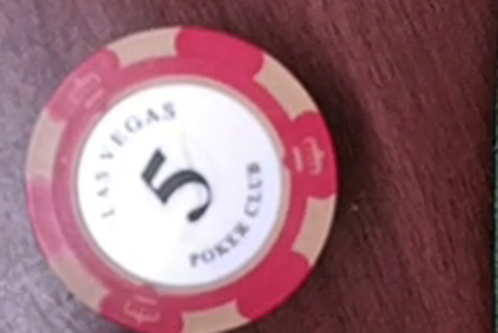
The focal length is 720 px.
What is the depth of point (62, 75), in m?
0.110
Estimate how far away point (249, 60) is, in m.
0.086
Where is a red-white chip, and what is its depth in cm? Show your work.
Location: (181, 155)
Opposite edges: (28, 182), (335, 182)
Span in pixels = 335 − 28 = 307 px
Real span ≈ 3.9 cm
Depth = focal length × real span ÷ span in pixels = 720 × 3.9 ÷ 307 = 9.1 cm
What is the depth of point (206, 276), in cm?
9.1
